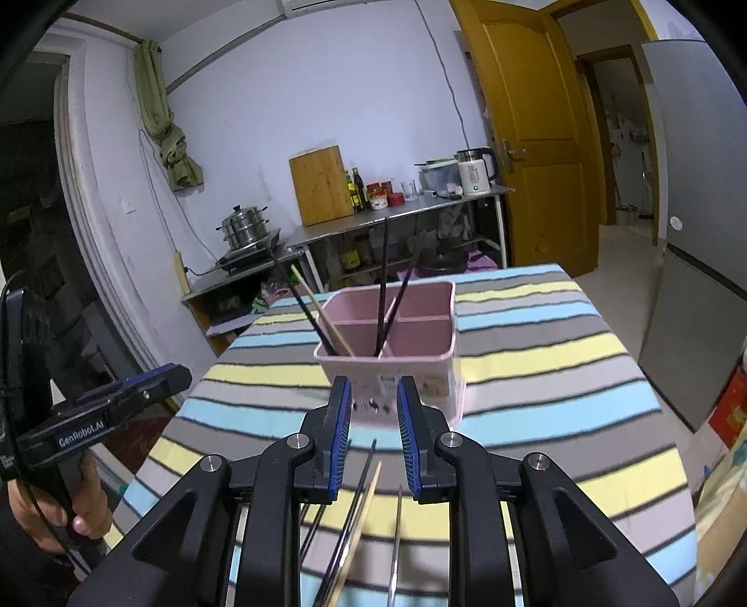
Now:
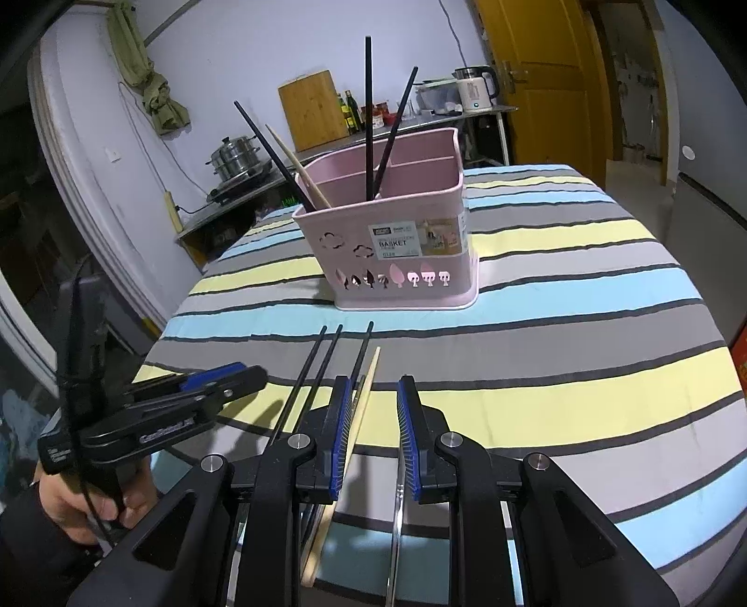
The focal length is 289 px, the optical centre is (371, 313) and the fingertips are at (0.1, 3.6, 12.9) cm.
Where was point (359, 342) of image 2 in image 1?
[364, 456]
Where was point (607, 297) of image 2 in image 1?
[568, 420]
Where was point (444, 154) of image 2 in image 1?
[442, 313]
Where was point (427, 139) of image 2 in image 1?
[430, 293]
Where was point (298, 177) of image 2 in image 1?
[318, 317]
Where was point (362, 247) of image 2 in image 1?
[370, 386]
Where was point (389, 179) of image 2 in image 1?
[395, 332]
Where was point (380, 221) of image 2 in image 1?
[387, 372]
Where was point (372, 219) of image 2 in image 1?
[380, 370]
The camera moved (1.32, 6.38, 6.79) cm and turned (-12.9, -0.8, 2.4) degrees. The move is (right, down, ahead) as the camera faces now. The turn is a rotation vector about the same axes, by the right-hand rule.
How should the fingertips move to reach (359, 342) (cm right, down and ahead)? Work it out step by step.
Match in image 1: (364, 456)
Lens distortion: too large to triangulate
Estimated depth ~ 25.5 cm
Right of the camera = (x - centre x) * depth / focal length = (359 - 371) * 25.5 / 289 = -1.1 cm
Down from the camera = (y - centre y) * depth / focal length = (342 - 313) * 25.5 / 289 = 2.6 cm
Offset = (right, down, depth) - fingertips = (-1.1, 2.6, 25.5) - (0.1, 3.6, 12.9) = (-1.2, -1.0, 12.6) cm
Is that point where the fingertips would close? no
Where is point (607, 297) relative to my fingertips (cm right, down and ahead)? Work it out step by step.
Match in image 1: (568, 420)
Lens distortion: too large to triangulate
Estimated depth ~ 18.8 cm
Right of the camera ~ 20.6 cm
Down from the camera ~ -1.4 cm
Offset = (right, down, depth) - fingertips = (20.6, -1.4, 18.8) - (0.1, 3.6, 12.9) = (20.5, -5.0, 5.9) cm
Is that point where the fingertips would close? no
